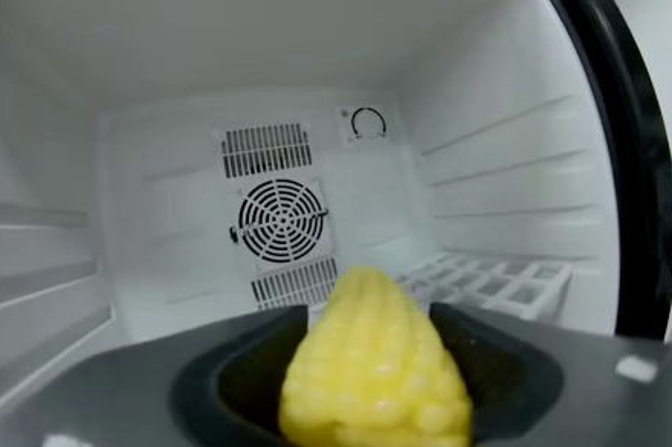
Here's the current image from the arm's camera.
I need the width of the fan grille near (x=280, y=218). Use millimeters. Probably around 85 millimeters.
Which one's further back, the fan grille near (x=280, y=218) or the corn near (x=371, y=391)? That would be the fan grille.
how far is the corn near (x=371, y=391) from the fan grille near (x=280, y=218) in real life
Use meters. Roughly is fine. Looks like 0.18 meters.
